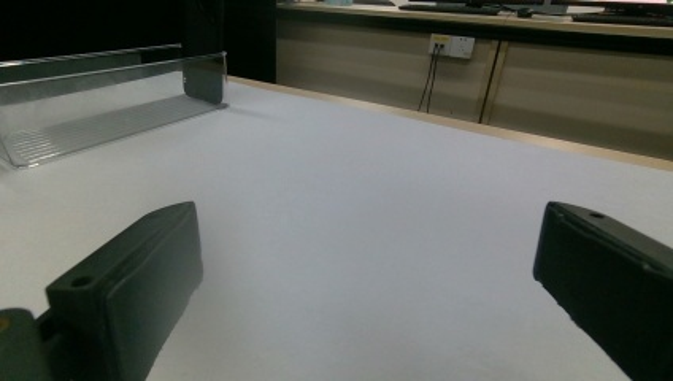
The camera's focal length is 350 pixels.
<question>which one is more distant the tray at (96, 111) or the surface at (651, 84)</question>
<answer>The surface at (651, 84).</answer>
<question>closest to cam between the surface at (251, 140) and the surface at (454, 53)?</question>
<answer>The surface at (251, 140).</answer>
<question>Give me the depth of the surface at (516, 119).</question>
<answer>Approximately 1.441 metres.</answer>
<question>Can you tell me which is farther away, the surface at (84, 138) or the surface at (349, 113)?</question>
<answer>The surface at (349, 113).</answer>
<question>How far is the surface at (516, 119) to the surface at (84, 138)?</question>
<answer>Approximately 1.511 metres.</answer>
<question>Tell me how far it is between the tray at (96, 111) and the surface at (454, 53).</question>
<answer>Approximately 1.373 metres.</answer>
